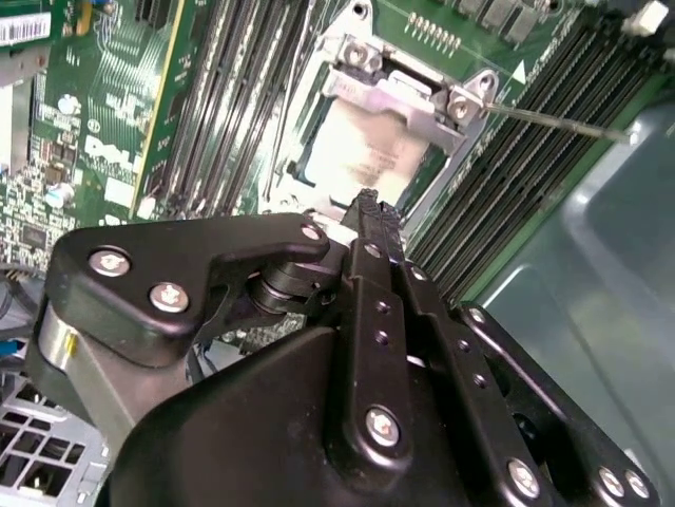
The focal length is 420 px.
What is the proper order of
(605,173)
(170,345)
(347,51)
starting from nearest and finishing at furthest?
(170,345) → (347,51) → (605,173)

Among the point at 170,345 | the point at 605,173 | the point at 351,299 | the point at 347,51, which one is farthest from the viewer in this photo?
the point at 605,173

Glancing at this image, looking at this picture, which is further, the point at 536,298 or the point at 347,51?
the point at 536,298

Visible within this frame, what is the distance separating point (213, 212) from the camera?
19.5cm

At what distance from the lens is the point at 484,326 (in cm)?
11.4

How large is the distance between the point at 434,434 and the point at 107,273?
6.3 cm

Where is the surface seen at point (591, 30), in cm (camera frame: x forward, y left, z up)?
(14.8, -9.1, 7.9)

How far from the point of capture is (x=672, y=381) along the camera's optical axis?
0.400 feet

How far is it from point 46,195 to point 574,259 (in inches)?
9.18

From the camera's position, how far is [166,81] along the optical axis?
136mm

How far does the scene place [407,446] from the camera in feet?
0.202

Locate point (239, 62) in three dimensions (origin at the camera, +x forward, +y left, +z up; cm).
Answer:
(15.9, 3.7, 7.2)

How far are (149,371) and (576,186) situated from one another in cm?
18.9

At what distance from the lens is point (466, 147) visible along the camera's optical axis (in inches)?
6.96

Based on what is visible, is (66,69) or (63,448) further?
(63,448)

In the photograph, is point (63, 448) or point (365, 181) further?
point (63, 448)

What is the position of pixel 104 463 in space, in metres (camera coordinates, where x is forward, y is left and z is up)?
(0.231, 0.129, -0.118)

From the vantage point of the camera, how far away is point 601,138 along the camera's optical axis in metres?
0.173

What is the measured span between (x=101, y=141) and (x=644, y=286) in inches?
8.66

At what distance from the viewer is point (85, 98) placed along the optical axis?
171 mm

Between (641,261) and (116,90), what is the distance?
210mm

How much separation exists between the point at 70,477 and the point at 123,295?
0.218m

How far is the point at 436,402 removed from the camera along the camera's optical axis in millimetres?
83
